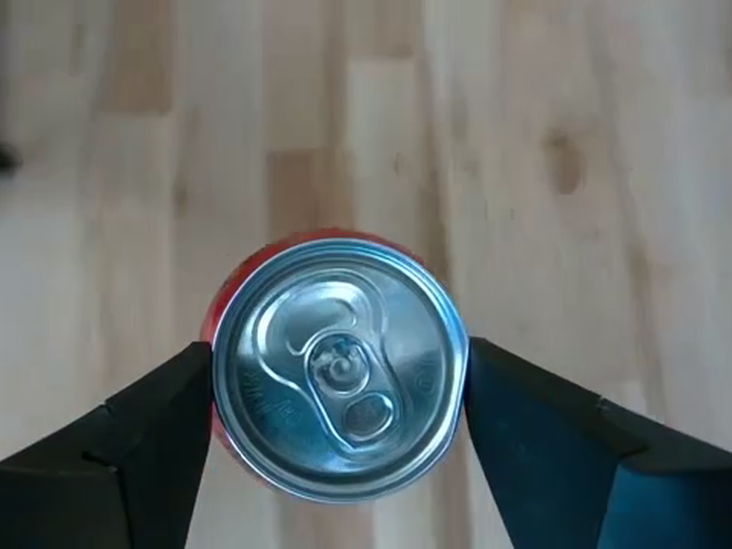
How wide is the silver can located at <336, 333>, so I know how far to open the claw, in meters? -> 0.053 meters
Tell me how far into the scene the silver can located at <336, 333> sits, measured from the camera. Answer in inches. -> 4.0 inches
